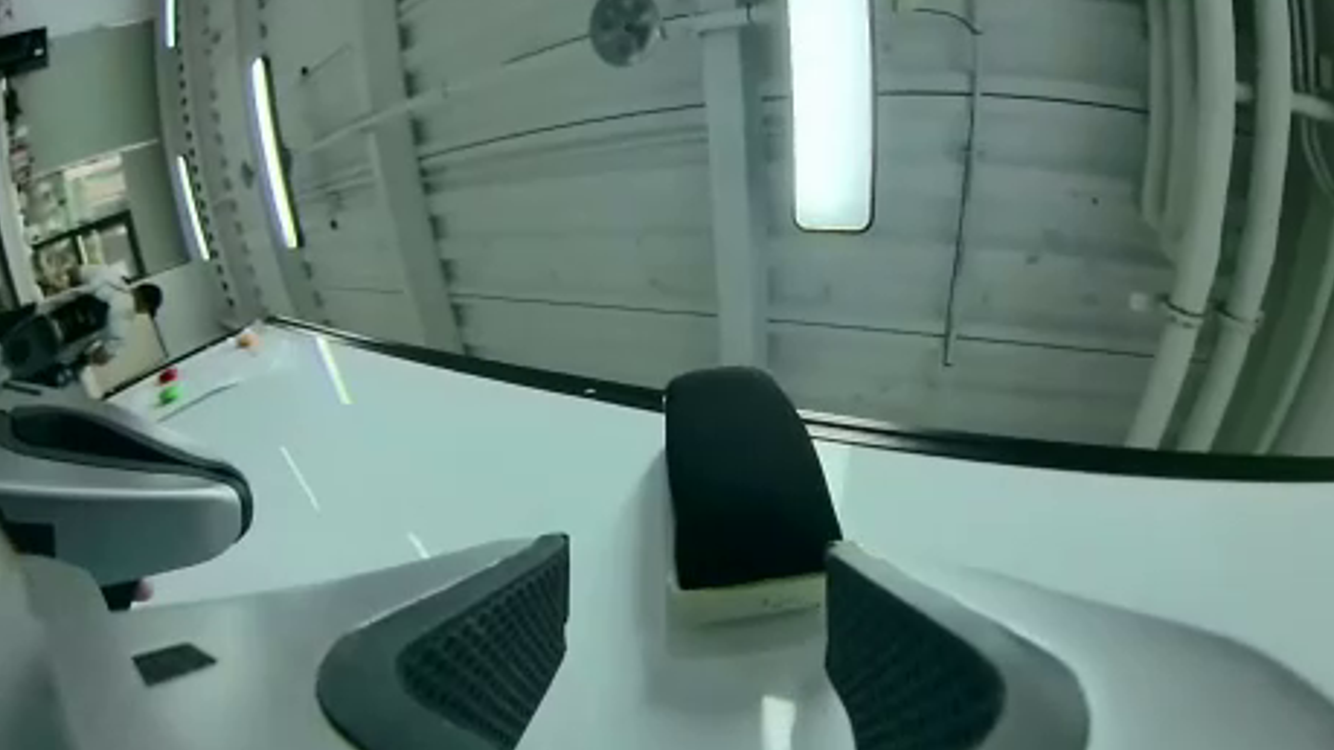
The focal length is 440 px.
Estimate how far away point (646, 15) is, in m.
0.899
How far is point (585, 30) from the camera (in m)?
1.371
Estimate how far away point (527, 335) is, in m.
2.080
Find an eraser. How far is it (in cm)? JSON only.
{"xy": [742, 469], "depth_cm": 14.3}
